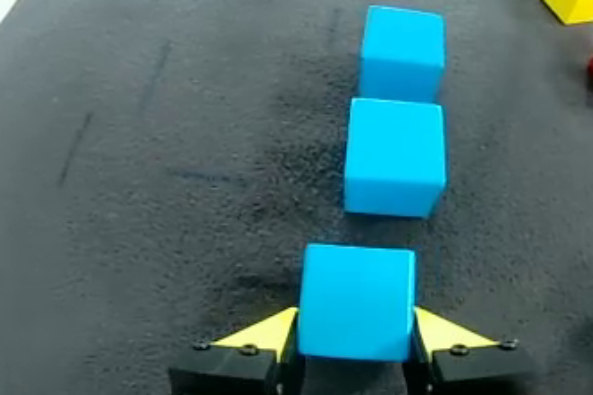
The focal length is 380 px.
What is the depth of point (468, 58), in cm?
17.2
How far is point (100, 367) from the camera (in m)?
0.107
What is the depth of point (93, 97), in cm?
16.0
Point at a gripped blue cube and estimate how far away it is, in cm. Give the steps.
Location: (358, 292)
Opposite edges: (300, 299), (413, 306)
Size in the image = √((413 - 300)² + (306 - 299)²) = 113 px
Physical size ≈ 2.9 cm
Distance = focal length · physical size / size in the image = 380 · 2.9 / 113 = 9.8 cm
